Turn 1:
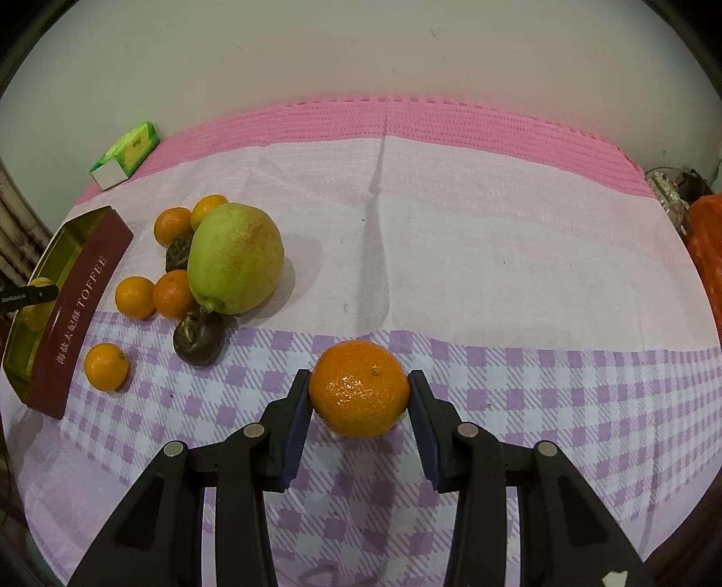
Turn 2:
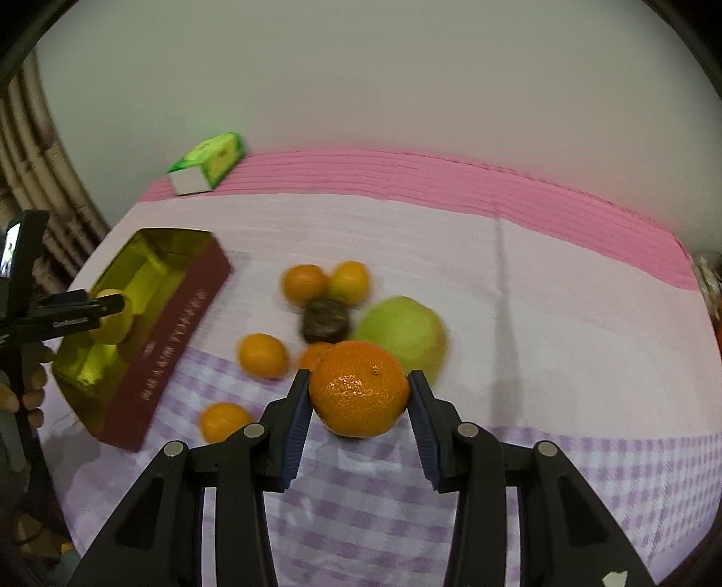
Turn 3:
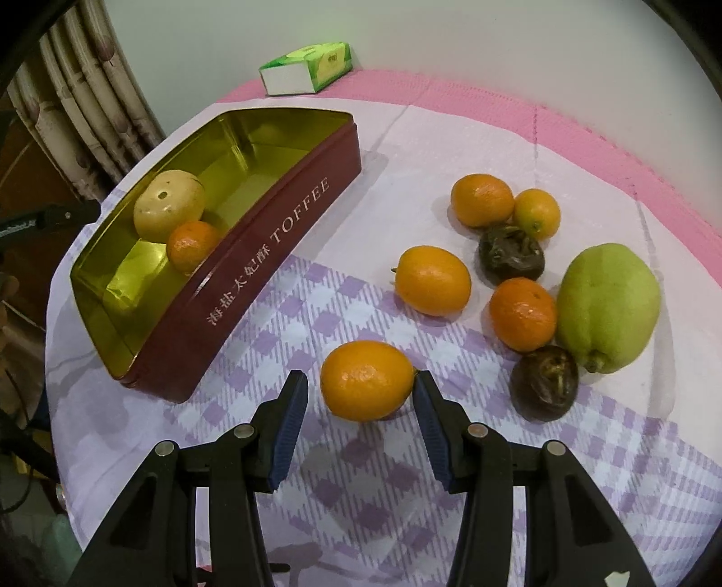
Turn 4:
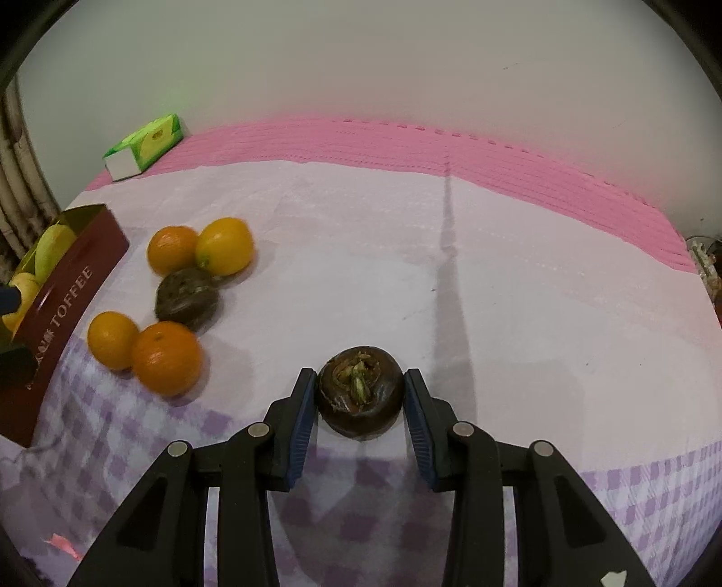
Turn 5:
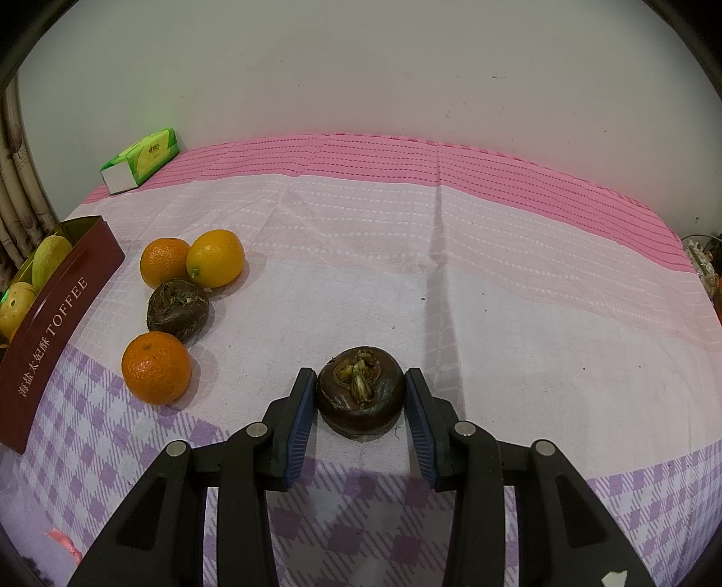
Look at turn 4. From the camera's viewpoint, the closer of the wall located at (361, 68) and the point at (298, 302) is the point at (298, 302).
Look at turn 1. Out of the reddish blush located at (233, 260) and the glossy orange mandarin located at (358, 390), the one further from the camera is the reddish blush.
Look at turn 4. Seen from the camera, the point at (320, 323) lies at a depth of 5.8 inches.
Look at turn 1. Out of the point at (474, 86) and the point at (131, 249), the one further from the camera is the point at (474, 86).
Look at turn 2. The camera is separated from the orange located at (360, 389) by 3.8 inches.
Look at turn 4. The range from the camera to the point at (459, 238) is 7.3 inches.
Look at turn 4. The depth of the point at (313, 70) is 11.1 inches.
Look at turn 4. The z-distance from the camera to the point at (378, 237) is 7.3 inches.
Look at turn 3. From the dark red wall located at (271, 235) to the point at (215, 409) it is 4.2 inches.
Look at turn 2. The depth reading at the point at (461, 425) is 3.0 inches.
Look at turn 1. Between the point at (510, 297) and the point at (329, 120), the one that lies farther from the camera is the point at (329, 120).
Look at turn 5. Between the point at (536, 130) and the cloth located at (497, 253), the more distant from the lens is the point at (536, 130).
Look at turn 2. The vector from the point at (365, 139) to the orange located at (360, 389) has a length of 17.3 inches.
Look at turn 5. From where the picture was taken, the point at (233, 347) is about 5.5 inches away.
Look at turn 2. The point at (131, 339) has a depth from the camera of 9.5 inches.
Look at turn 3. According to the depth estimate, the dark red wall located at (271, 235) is 6.1 inches from the camera.
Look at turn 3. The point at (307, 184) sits 6.4 inches from the camera.
